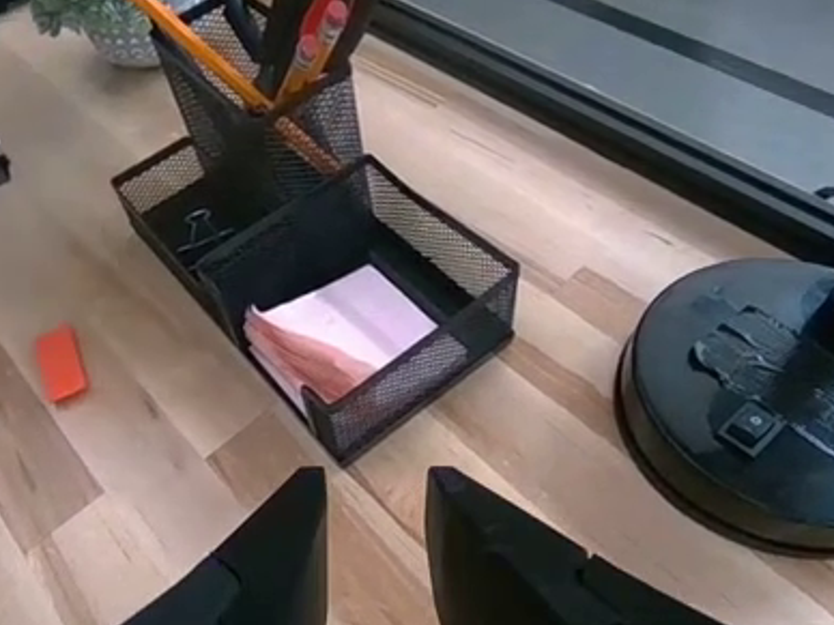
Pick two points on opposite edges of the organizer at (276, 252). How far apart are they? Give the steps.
True size: about 11.1 cm
Edges: (226, 334), (401, 182)
Size in pixels = sqrt((401 - 226)^2 + (334 - 182)^2) = 232 px
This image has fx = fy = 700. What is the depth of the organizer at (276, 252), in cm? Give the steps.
Depth = focal length * true size / size in pixels = 700 * 11.1 / 232 = 33.5 cm
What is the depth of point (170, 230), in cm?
40.5
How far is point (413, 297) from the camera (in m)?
0.348
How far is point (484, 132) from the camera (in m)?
0.424
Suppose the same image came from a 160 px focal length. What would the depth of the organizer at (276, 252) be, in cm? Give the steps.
Depth = focal length * true size / size in pixels = 160 * 11.1 / 232 = 7.7 cm
